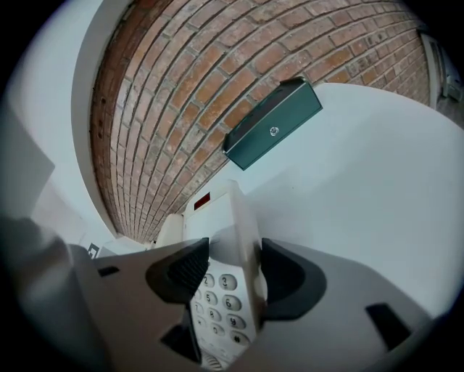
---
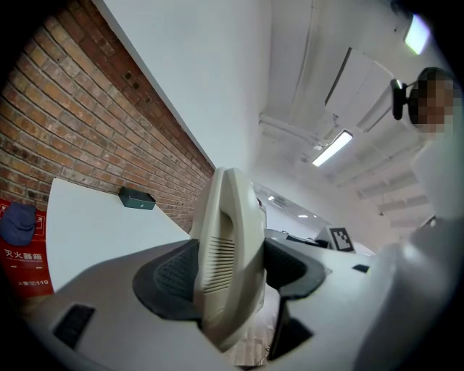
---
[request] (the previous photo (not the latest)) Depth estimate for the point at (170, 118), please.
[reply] I'd estimate 32.0 centimeters.
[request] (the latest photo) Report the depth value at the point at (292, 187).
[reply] Roughly 343.4 centimeters.
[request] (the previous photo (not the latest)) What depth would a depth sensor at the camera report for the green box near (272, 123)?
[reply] The depth is 20.5 centimeters.
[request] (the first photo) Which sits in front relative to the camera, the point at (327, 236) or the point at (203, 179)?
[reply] I'd say the point at (327, 236).
